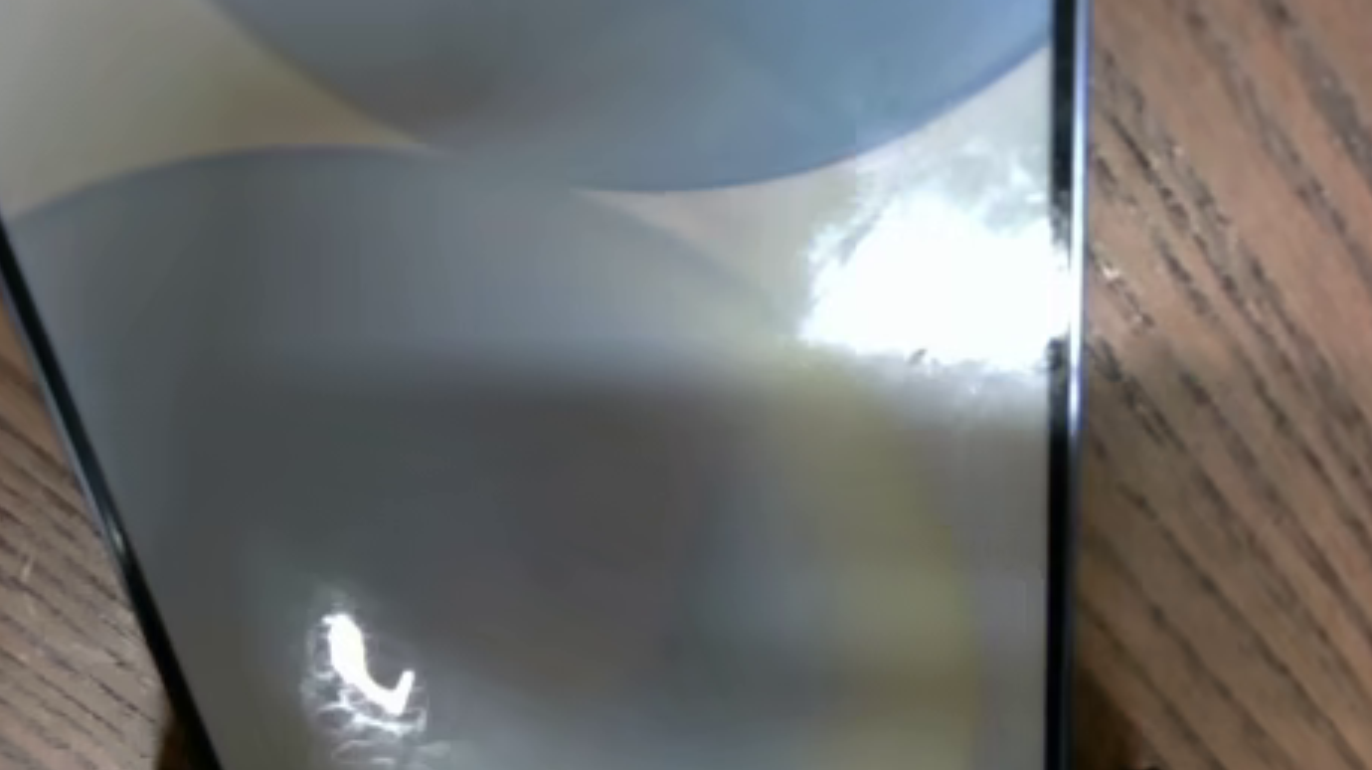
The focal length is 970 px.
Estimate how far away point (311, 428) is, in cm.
7.9
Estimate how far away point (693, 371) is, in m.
0.08
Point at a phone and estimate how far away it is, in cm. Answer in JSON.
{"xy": [535, 255], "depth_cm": 7.4}
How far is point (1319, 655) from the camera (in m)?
0.09
